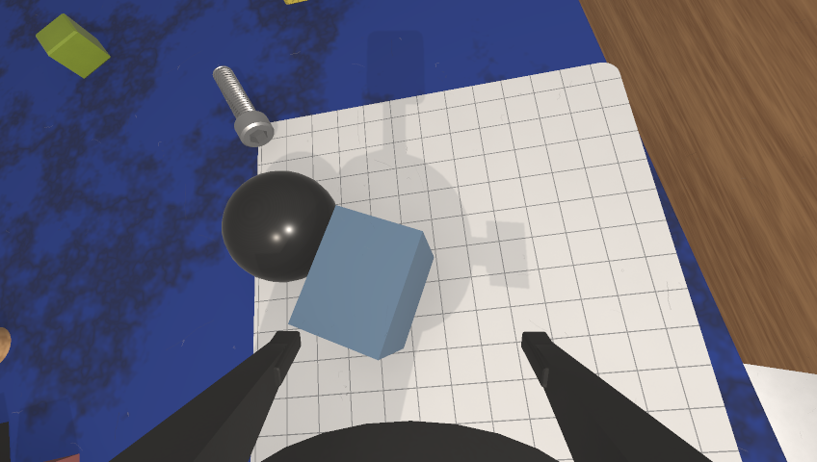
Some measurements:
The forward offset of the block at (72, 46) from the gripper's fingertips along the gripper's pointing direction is 19.5 centimetres.
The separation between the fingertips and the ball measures 8.9 centimetres.
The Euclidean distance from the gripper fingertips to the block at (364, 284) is 3.2 centimetres.
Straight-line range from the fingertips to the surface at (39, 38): 40.9 centimetres.
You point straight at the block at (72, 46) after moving 29.1 centimetres to the left and 15.7 centimetres up.
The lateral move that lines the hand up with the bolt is 11.6 centimetres to the left.
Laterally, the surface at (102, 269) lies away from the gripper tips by 23.6 centimetres to the left.
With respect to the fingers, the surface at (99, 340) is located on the left.
